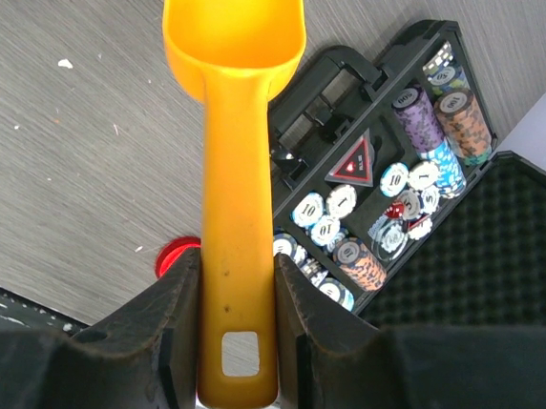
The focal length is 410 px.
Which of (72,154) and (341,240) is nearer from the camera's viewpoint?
(72,154)

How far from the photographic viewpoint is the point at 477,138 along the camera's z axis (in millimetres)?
454

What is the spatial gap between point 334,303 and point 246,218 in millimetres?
47

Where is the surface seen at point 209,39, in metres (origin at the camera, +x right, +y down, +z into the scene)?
(-0.028, -0.072, 0.178)

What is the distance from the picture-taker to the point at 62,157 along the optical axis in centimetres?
33.9

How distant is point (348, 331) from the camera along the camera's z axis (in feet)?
0.247

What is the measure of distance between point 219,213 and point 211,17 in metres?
0.102

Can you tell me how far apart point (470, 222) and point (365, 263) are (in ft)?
0.565

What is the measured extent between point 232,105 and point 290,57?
4.6cm

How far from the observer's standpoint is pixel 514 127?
65.8 centimetres

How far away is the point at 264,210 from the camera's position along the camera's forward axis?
0.435 ft

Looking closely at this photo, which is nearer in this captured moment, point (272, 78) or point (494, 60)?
point (272, 78)

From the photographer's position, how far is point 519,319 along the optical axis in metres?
0.503

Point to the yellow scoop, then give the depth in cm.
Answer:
(236, 163), 13.7 cm

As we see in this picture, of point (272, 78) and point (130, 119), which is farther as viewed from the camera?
point (130, 119)

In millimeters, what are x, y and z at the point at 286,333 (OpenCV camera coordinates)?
(3, 26, 84)

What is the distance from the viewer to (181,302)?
0.298ft

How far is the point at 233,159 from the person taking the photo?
13.8 centimetres
